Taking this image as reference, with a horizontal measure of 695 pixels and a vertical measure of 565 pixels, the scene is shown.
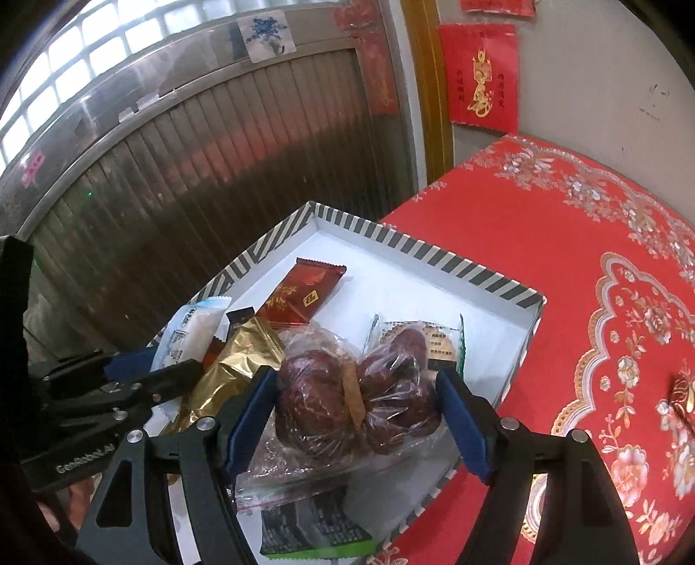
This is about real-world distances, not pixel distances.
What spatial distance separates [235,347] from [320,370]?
64mm

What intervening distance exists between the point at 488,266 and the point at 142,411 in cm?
25.9

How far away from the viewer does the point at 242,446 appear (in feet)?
0.231

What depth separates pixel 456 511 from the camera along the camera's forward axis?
0.106 metres

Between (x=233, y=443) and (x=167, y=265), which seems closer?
(x=233, y=443)

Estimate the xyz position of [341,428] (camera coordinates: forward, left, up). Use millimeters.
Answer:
(92, 5, -48)

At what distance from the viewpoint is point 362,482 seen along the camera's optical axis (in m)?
0.126

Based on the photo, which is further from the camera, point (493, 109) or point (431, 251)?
point (493, 109)

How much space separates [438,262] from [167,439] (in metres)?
0.185

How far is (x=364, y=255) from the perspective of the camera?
0.768ft

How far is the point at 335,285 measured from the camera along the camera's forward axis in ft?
0.724

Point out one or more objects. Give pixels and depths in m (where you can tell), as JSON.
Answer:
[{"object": "dark packet", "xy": [313, 530]}, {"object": "gold packet", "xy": [239, 365], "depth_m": 0.128}, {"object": "red tablecloth", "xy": [564, 260], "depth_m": 0.192}, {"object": "striped box", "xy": [456, 265], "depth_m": 0.172}, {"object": "red packet", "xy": [303, 296], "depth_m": 0.189}, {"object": "green-edged biscuit pack", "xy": [439, 343], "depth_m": 0.148}]

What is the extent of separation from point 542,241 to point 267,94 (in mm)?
401

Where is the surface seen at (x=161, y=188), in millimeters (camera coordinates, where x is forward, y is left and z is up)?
(261, 253, 145)

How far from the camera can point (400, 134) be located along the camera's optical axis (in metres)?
0.512

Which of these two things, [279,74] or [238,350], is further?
[279,74]

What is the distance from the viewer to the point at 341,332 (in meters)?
0.192

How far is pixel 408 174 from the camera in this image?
23.70 inches
